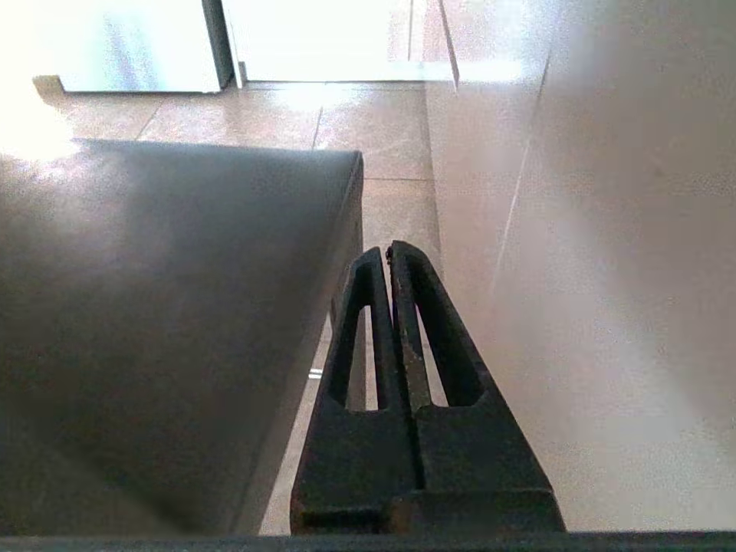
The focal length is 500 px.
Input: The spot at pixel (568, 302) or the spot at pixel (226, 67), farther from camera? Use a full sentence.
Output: Comparing the spot at pixel (226, 67) and the spot at pixel (568, 302), the more distant object is the spot at pixel (226, 67).
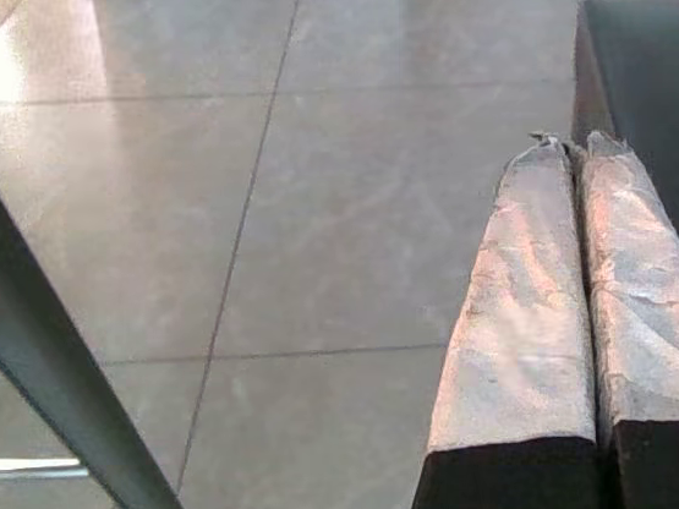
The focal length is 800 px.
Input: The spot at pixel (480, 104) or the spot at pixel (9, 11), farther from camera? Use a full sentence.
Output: Comparing the spot at pixel (9, 11) and the spot at pixel (480, 104), the more distant object is the spot at pixel (9, 11).
